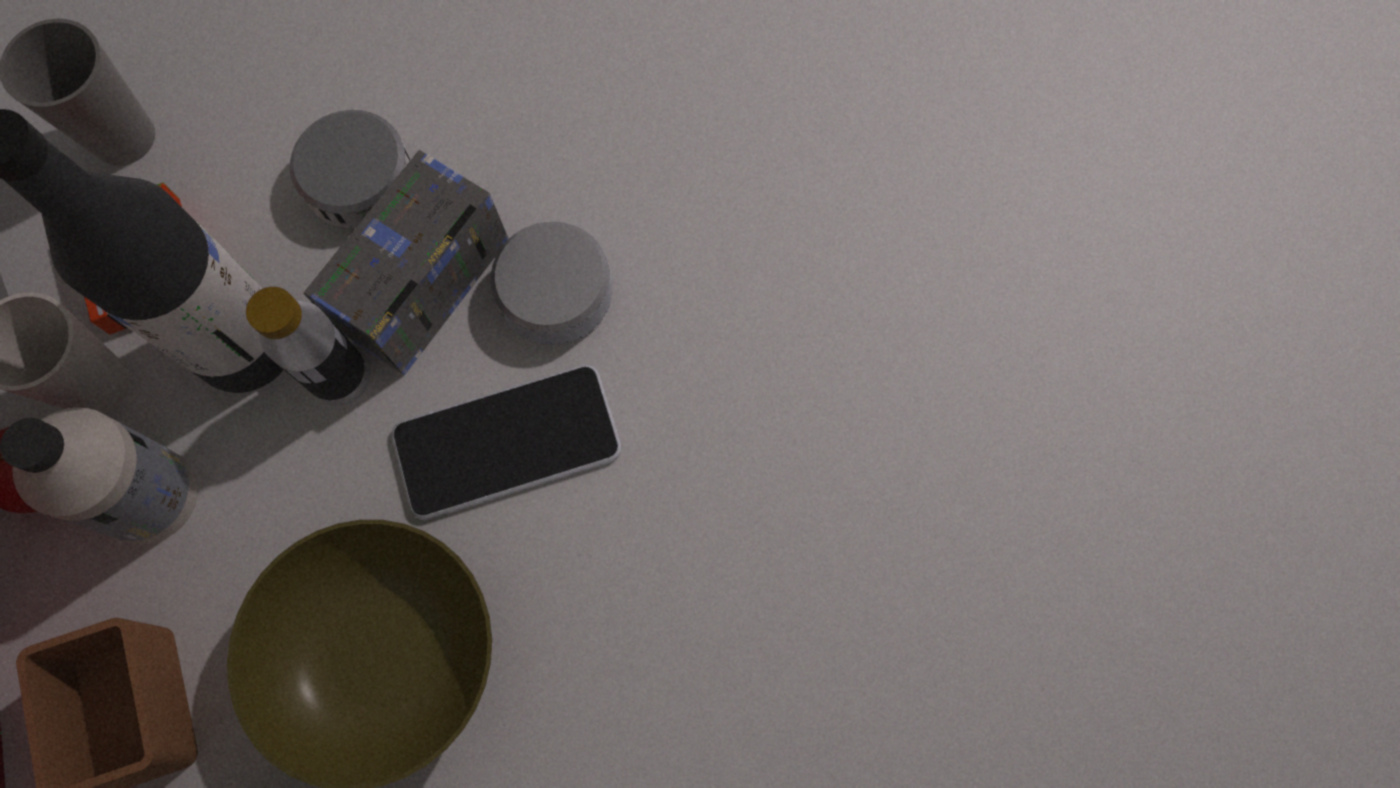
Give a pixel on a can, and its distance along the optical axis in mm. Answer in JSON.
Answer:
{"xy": [552, 283], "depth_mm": 816}

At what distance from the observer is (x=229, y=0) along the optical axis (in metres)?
0.929

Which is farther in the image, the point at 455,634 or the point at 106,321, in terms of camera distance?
the point at 106,321

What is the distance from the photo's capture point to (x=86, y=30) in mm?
802

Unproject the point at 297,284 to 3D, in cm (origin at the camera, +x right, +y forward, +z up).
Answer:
(-29.9, 85.6, 8.1)

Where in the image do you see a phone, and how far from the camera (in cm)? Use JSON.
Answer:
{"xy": [505, 442], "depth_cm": 81.1}

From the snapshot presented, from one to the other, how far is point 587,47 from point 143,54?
35.2 centimetres

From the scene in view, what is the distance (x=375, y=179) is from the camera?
84.2 cm

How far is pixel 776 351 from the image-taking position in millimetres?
836

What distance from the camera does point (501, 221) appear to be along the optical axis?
0.834 metres

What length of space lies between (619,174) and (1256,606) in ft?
1.788

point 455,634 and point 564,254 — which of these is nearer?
point 455,634

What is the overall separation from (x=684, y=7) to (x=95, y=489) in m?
0.555

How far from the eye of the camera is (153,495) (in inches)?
29.60

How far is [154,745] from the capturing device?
27.76 inches

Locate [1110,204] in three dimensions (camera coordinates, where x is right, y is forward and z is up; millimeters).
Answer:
(308, 866, 142)

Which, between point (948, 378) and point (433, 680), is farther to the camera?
point (948, 378)

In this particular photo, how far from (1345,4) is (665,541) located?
683 mm

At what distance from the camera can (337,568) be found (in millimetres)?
775
